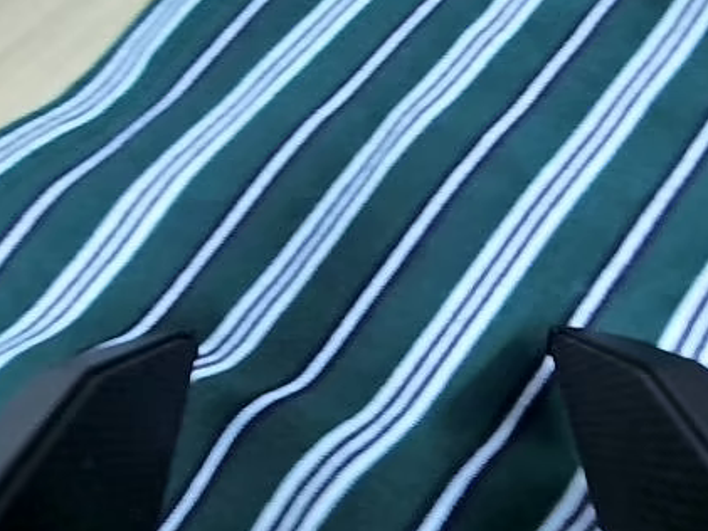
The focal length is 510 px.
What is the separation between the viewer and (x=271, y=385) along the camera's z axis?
0.104 meters

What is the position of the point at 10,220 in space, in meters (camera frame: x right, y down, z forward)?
(-0.083, -0.011, 0.122)

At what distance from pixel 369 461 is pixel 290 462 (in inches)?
0.61

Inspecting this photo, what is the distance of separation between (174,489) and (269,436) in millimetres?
22

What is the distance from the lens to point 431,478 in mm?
93

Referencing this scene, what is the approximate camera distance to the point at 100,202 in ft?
0.405

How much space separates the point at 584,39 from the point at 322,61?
0.218 feet

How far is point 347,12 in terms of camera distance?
14.7 cm

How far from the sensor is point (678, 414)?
61mm

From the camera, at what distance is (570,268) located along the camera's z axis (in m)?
0.112

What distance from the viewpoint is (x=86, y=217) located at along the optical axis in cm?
12.2

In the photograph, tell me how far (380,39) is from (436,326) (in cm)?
8.2

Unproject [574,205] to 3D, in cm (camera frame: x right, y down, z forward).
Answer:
(4.9, -1.3, 11.7)

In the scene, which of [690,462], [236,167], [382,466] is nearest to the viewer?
[690,462]

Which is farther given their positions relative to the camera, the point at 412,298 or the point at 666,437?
the point at 412,298

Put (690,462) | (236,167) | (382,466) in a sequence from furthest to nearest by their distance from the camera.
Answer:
(236,167)
(382,466)
(690,462)

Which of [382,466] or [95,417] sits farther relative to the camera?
[382,466]

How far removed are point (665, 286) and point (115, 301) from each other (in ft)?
0.390

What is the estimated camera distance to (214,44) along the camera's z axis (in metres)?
0.146

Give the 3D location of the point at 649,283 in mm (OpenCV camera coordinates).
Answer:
(61, 4, 109)

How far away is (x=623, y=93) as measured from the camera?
12.9 centimetres

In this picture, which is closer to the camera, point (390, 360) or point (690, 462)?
point (690, 462)

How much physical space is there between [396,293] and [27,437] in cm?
7.4
